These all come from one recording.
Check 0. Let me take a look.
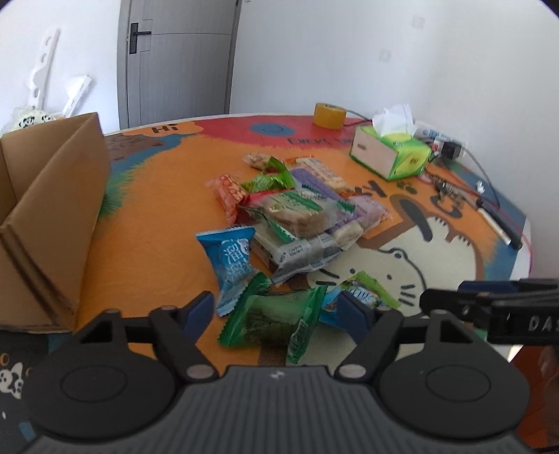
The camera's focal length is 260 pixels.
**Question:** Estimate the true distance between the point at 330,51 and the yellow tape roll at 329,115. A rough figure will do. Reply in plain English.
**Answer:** It's about 660 mm.

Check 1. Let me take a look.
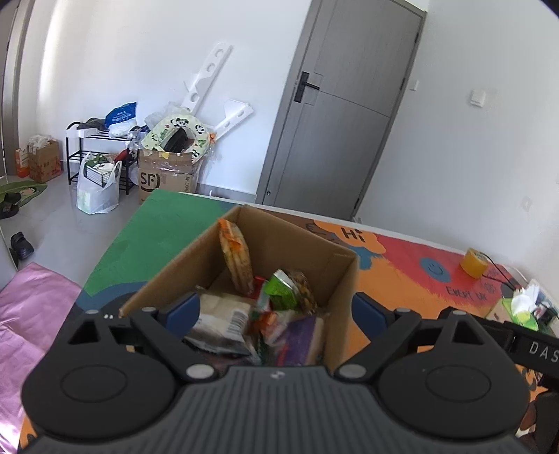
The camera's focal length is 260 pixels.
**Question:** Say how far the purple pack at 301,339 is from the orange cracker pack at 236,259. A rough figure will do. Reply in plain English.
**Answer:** About 103 mm apart.

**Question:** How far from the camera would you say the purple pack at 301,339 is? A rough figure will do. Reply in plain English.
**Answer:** About 208 mm.

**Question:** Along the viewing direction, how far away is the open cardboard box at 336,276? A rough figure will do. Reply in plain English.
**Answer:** 308 mm.

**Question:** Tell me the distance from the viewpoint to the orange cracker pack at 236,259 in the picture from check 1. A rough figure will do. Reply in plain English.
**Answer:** Roughly 260 mm.

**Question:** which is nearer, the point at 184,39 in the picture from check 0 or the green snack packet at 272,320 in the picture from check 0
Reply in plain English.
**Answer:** The green snack packet at 272,320 in the picture from check 0 sits closer.

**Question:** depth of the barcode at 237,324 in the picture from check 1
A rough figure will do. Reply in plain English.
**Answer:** 191 mm.

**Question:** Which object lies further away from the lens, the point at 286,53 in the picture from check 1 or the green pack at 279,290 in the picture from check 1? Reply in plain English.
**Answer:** The point at 286,53 in the picture from check 1 lies farther out.

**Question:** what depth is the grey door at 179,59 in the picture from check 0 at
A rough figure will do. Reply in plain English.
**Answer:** It's about 1437 mm away.

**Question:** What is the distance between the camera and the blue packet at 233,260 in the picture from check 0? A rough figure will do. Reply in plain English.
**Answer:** Roughly 175 mm.

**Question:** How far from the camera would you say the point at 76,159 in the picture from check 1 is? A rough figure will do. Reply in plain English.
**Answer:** The point at 76,159 in the picture from check 1 sits about 1611 mm away.

